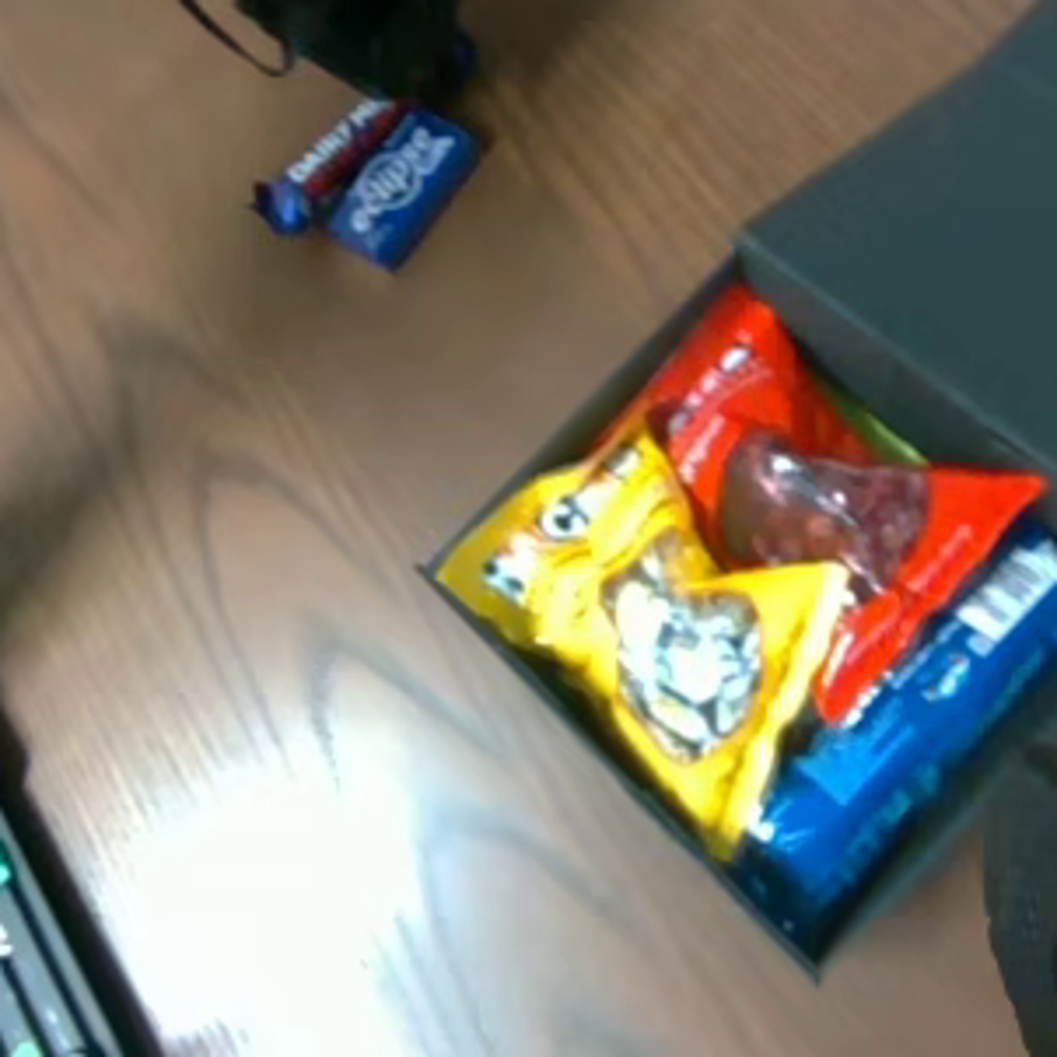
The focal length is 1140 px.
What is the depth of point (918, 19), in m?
0.537
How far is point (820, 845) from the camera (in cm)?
40.0
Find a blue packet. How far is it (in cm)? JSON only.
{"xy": [862, 778], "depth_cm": 39.9}
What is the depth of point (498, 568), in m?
0.453
